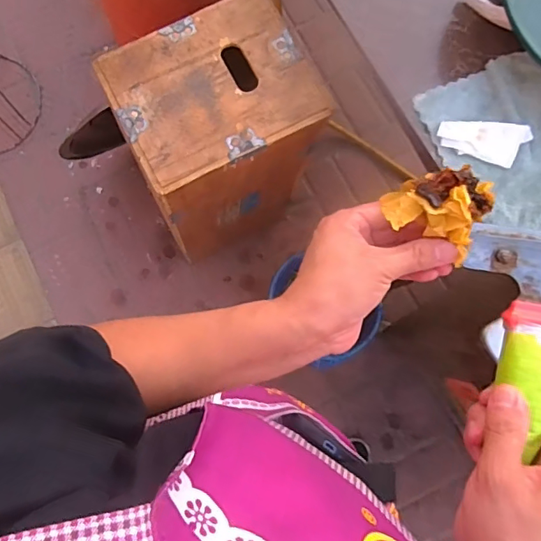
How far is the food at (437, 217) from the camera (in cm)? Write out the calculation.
Edge pixels: (379, 199), (468, 250)
Real span ≈ 6.8 cm
Span in the image = √((468 - 379)² + (250 - 199)²) = 103 px
Focal length ≈ 480 px
Depth = focal length · real span / span in the image = 480 · 6.8 / 103 = 31.7 cm
